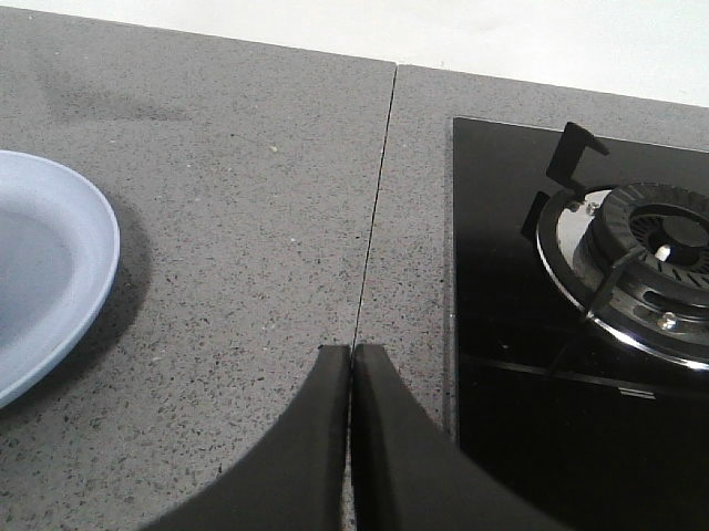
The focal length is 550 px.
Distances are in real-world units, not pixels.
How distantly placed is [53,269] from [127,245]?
0.149ft

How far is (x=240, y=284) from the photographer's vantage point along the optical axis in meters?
0.34

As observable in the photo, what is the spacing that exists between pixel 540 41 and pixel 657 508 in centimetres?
43.5

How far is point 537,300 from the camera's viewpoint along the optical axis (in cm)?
34.6

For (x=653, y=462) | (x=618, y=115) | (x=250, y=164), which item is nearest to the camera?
(x=653, y=462)

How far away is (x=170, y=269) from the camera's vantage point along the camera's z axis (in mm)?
345

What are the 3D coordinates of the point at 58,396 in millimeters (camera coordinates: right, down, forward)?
(-149, 75, 276)

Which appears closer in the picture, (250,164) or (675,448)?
(675,448)

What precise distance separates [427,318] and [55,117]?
34.6cm

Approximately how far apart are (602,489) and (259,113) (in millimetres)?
383

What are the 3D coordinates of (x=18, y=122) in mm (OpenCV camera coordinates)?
(-271, -100, 442)

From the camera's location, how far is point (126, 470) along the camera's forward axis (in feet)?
0.83

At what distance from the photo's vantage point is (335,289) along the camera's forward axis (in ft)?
1.14

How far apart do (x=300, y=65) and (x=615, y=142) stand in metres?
0.31

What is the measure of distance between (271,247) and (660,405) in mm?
246

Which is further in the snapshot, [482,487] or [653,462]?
[653,462]

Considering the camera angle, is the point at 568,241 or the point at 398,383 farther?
the point at 568,241

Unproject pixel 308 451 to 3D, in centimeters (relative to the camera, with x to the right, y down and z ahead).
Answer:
(-0.7, 2.8, 7.6)

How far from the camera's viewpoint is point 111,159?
0.42 meters

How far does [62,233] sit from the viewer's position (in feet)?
1.13

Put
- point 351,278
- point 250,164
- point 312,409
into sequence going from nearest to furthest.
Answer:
point 312,409 → point 351,278 → point 250,164

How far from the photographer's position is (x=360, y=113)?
50.4 centimetres

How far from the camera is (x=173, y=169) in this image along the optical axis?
41.8 centimetres
